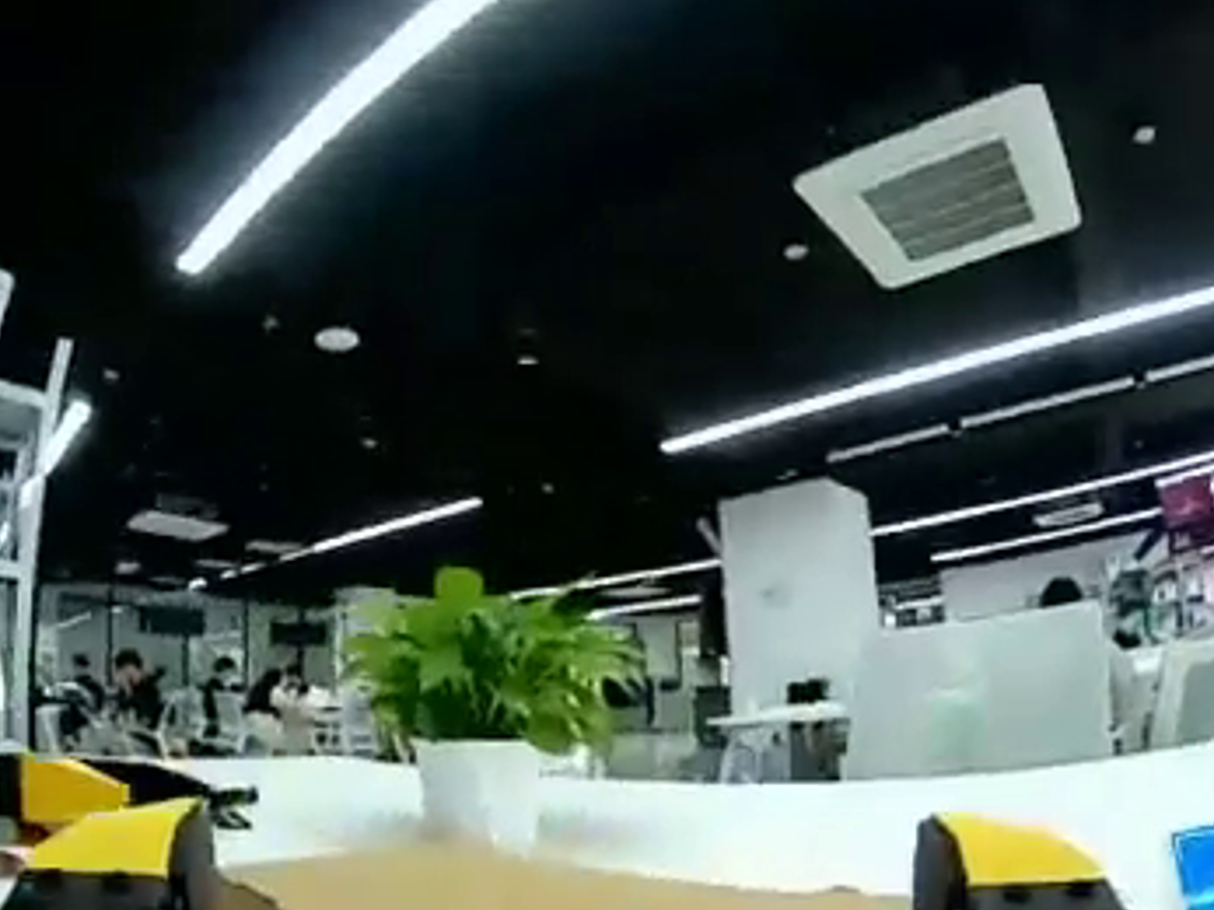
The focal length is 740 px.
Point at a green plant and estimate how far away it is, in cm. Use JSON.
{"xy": [456, 666], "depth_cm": 80.2}
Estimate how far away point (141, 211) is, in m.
2.485
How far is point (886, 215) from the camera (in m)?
2.353
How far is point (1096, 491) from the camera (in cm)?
477.0
